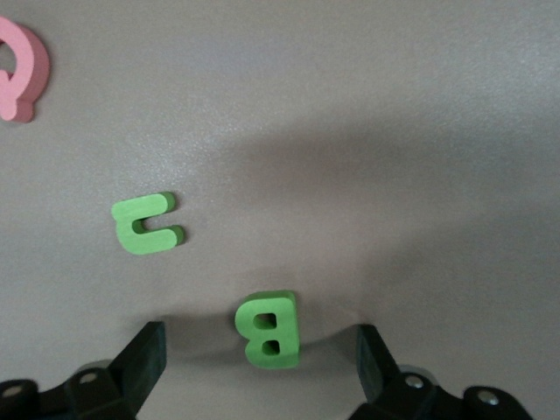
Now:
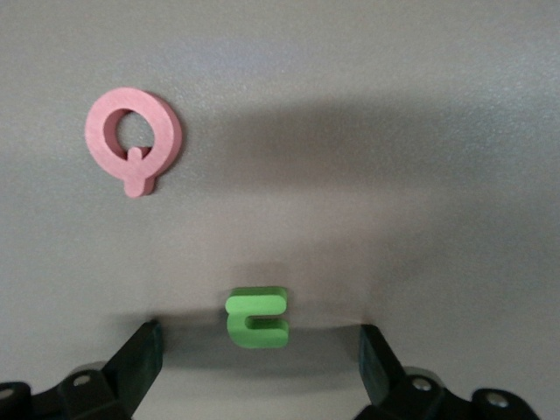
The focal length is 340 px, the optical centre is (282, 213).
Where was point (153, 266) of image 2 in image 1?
[47, 191]
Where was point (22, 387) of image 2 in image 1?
on the gripper
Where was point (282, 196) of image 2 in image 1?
[149, 99]
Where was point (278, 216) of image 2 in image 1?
[150, 119]
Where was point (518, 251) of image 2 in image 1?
[392, 112]
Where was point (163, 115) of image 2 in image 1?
[20, 35]
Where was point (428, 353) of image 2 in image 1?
[328, 239]
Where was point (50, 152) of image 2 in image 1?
out of view
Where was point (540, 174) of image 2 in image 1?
[392, 28]
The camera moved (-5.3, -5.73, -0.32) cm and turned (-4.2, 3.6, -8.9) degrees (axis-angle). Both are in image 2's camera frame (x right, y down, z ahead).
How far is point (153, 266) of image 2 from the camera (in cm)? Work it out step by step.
Same point in image 1: (47, 191)
Lens distortion: small
Without the rotation = (47, 191) rotated by (4.2, -3.6, 8.9) degrees = (20, 124)
Shift in y = 124 - 266 = -142 px
Pixels from centre = 124 - 213 = -89 px
Depth = (focal length · move down - pixels from centre · move ahead) / shift = (340 · (-5.73) - (-89) · (-0.32)) / (-142) = (-1948.2 - 28.48) / (-142) = -1976.68 / (-142) = 13.9 cm
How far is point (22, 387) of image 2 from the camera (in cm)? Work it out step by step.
Same point in image 1: it moves with the camera, so can't triangulate
Depth ≈ 10.3 cm
